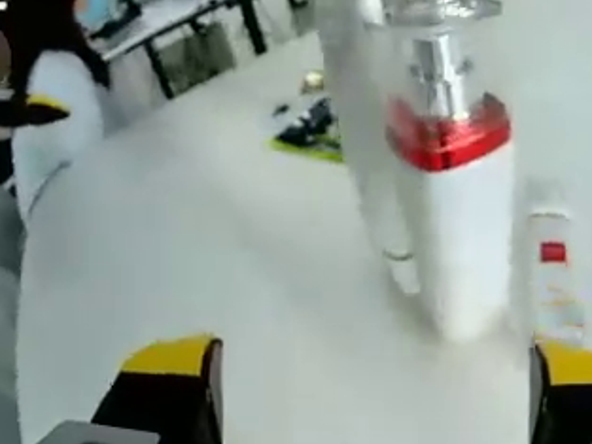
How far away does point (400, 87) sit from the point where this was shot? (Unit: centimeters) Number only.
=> 13.0
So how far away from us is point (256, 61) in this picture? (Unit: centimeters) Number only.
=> 67.5
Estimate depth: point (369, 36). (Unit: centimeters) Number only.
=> 12.7
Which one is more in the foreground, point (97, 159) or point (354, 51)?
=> point (354, 51)
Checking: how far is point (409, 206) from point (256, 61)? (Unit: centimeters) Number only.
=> 60.8
